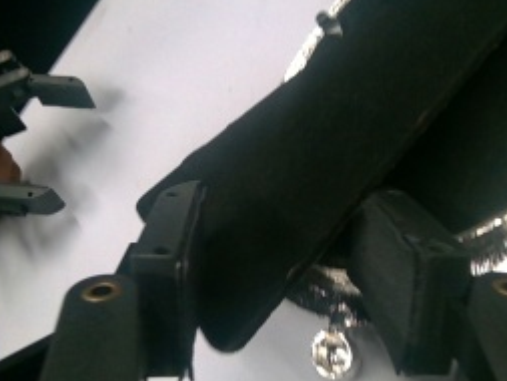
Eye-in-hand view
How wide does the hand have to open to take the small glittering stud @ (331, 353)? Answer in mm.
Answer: 12 mm or so.
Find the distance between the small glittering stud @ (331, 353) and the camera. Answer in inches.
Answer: The camera is 4.6 in from the small glittering stud @ (331, 353).
